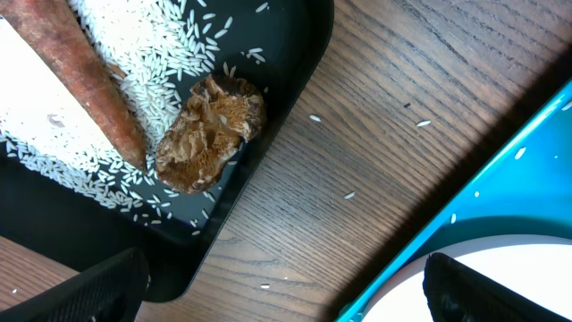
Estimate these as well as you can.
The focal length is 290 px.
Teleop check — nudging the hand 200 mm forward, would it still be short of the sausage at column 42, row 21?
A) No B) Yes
A
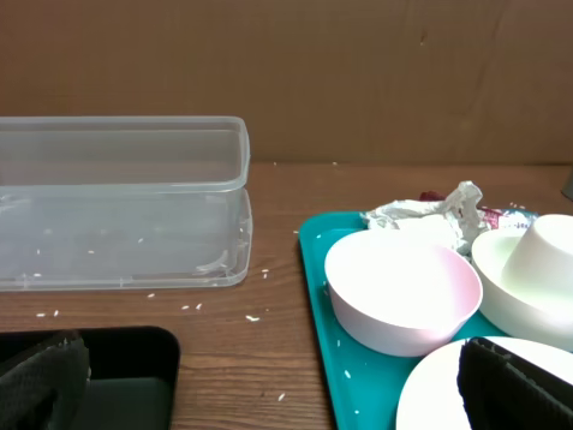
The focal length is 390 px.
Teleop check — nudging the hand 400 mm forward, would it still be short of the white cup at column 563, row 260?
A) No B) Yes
A
